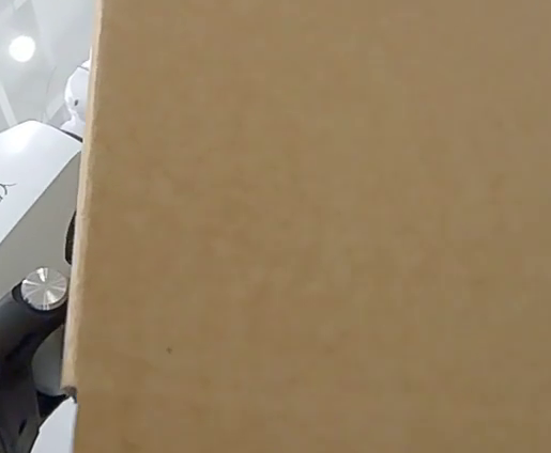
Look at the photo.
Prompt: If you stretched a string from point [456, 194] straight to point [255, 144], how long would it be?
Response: around 2.8 centimeters

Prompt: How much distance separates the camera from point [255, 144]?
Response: around 7.1 centimeters

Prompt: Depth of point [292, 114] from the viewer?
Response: around 7.5 centimeters

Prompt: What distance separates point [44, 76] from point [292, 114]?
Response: around 519.2 centimeters

